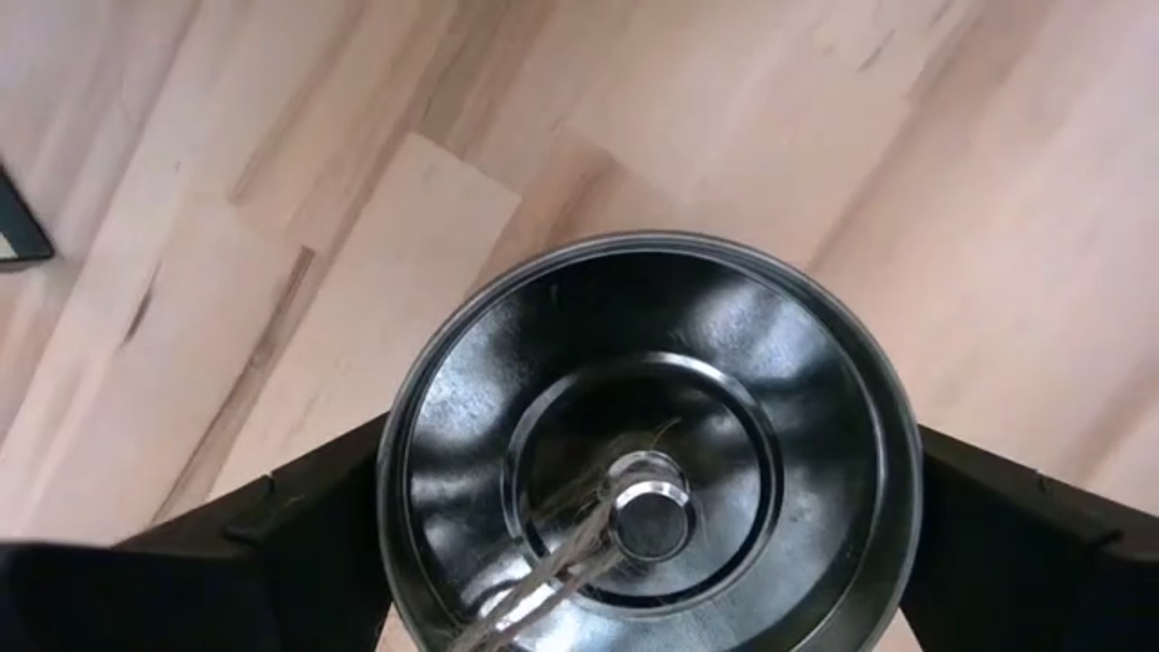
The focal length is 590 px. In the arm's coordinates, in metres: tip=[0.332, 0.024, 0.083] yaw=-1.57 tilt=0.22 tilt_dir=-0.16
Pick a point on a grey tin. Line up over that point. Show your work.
Grey tin: at (647, 459)
Where the gripper would land: (638, 433)
Offset right in the image ≈ -0.002 m
Offset up in the image ≈ 0.004 m
Image right, in the arm's axes = (cos(yaw), sin(yaw)) = (cos(-1.57), sin(-1.57)) = (0.001, -1.000)
Image up, in the arm's axes = (-sin(yaw), cos(yaw)) = (1.000, 0.001)
Move = offset right * image right + offset up * image up = -0.002 * (0.001, -1.000) + 0.004 * (1.000, 0.001) = (0.004, 0.002) m
Goal = tip + move = (0.332, 0.024) + (0.004, 0.002) = (0.336, 0.026) m
Distance to move = sqrt(0.004^2 + 0.002^2) = 0.004 m
Already lined up (within 0.02 m)? 0.004 < 0.02, so yes
